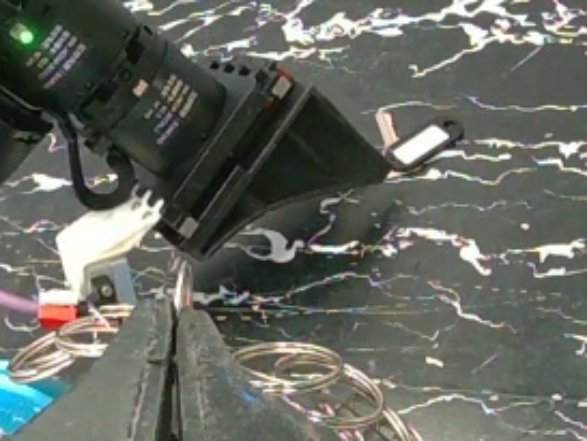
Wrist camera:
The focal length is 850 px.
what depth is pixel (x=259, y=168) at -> About 15.8 inches.
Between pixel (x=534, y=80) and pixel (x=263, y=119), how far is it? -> About 7.1 inches.
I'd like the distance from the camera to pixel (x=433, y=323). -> About 16.5 inches.
